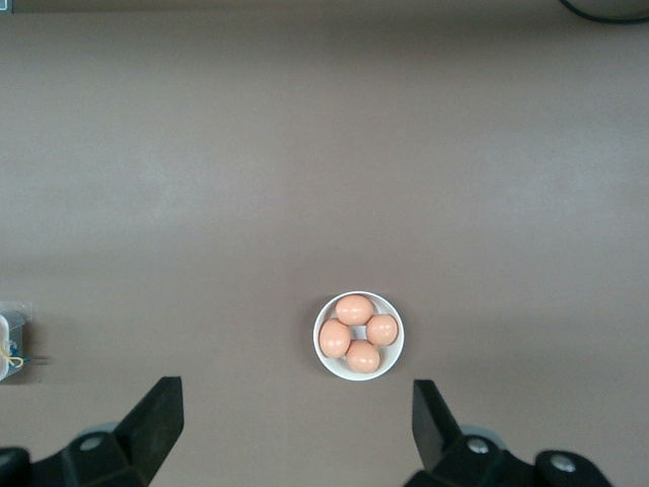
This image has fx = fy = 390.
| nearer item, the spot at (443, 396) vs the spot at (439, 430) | the spot at (439, 430) |
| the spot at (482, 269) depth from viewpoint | 56.2 cm |
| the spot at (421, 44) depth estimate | 55.6 cm |
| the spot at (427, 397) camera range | 13.0 cm |
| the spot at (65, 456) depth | 10.2 cm |
